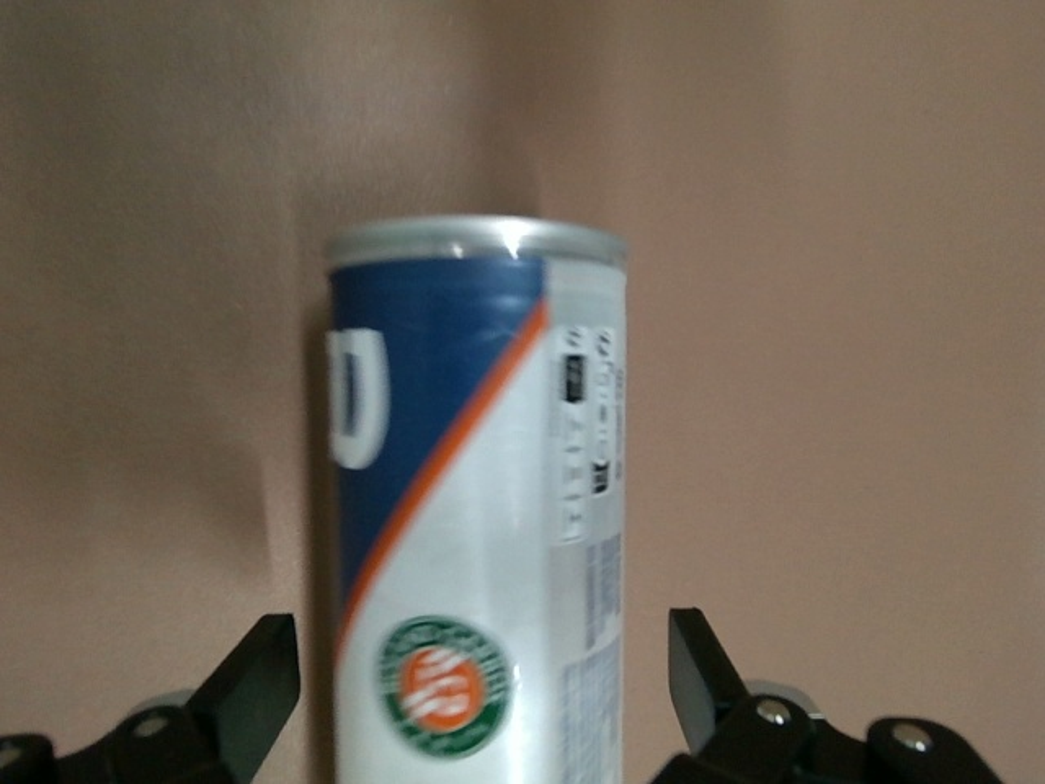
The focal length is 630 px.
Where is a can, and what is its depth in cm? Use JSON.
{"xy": [475, 539], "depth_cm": 13.1}
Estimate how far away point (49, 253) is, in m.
0.16
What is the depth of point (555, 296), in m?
0.14
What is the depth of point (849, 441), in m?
0.27
